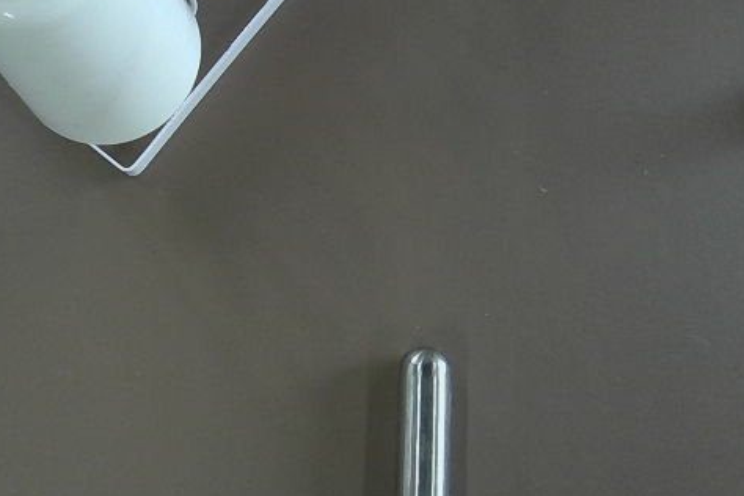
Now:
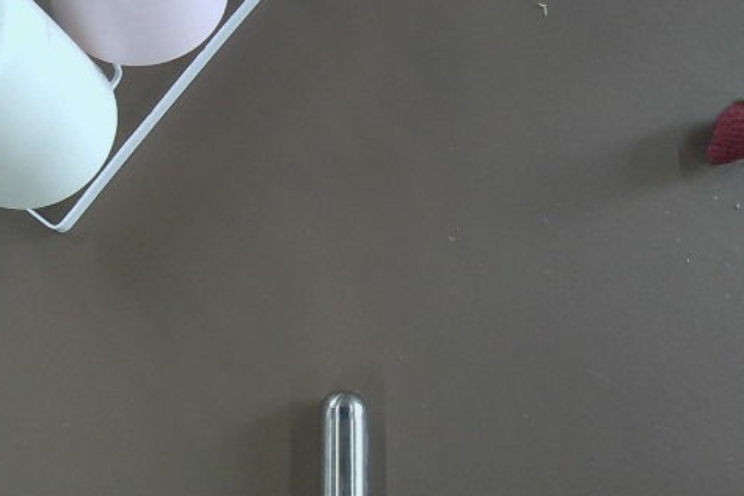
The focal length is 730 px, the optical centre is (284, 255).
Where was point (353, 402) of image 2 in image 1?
[437, 359]
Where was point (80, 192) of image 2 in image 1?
[156, 131]
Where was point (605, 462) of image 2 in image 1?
[701, 430]
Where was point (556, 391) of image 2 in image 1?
[651, 354]
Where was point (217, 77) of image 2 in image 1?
[296, 14]
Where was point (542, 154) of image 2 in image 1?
[644, 100]
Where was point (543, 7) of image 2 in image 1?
out of view
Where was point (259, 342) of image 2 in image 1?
[336, 295]
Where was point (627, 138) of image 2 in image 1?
[738, 85]
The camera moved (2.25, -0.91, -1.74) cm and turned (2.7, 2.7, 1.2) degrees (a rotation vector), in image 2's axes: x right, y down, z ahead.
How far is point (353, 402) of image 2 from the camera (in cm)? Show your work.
Same point in image 1: (437, 359)
Lens distortion: small
Without the rotation = (437, 359) rotated by (-2.7, -2.7, -1.2) degrees = (405, 390)
Disparity in x = 405 - 353 = 52 px
Pixels from centre = 405 - 284 = 121 px
Depth = (focal length × move right - pixels from centre × move ahead) / disparity = (730 × 2.25 - 121 × (-1.74)) / 52 = (1642.5 - (-210.54)) / 52 = 1853.04 / 52 = 35.6 cm
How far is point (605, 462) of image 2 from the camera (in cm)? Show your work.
Same point in image 1: (701, 430)
Lens distortion: small
Without the rotation = (701, 430) rotated by (-2.7, -2.7, -1.2) degrees = (665, 453)
Disparity in x = 665 - 605 = 60 px
Pixels from centre = 665 - 284 = 381 px
Depth = (focal length × move right - pixels from centre × move ahead) / disparity = (730 × 2.25 - 381 × (-1.74)) / 60 = (1642.5 - (-662.94)) / 60 = 2305.44 / 60 = 38.4 cm
